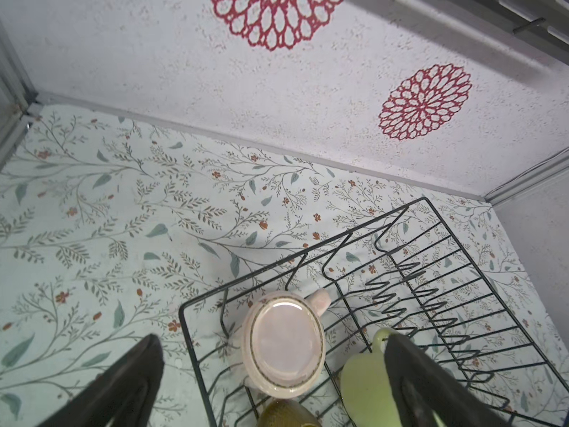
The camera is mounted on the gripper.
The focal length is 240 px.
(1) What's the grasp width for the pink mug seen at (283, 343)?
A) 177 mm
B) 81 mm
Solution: B) 81 mm
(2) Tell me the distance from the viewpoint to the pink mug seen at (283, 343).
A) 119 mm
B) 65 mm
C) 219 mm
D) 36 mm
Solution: C) 219 mm
